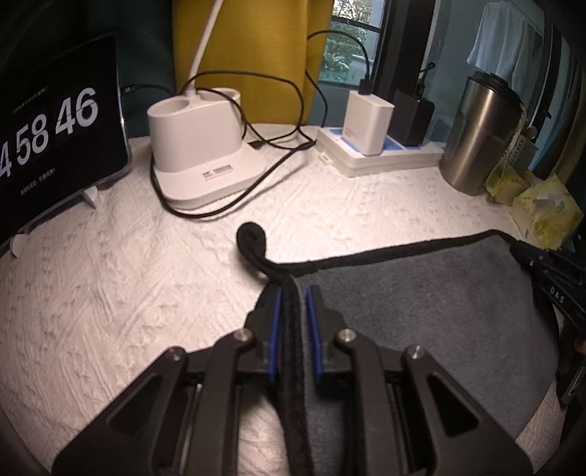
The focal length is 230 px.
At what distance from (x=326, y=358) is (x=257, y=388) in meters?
0.054

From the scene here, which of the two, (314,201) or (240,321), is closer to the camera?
(240,321)

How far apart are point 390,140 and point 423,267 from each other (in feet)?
0.596

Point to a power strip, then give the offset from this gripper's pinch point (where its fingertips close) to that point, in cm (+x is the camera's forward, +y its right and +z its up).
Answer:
(377,154), offset (8.5, 9.2, 12.3)

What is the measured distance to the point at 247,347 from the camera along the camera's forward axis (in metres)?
0.071

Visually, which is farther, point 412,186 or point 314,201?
point 412,186

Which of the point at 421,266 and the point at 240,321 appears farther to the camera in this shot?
the point at 421,266

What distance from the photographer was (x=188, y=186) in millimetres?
174

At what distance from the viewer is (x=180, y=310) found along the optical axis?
116mm

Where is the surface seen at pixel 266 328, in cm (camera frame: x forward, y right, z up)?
(8.2, -1.0, -3.6)

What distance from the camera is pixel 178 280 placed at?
0.421 feet

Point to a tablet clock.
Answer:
(55, 135)

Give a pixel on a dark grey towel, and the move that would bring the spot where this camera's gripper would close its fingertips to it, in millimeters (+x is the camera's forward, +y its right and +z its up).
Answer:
[421,289], offset (1, 89, -1)

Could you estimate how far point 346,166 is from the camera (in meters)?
0.217

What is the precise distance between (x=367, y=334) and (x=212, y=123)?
0.199m

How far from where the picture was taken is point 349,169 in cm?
21.6

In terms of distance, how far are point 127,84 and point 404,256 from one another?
339mm

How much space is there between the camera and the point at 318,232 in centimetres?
16.6

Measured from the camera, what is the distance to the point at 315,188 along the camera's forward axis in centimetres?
19.9

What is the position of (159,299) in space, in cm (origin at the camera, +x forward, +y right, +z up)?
(11.8, -8.2, -3.9)
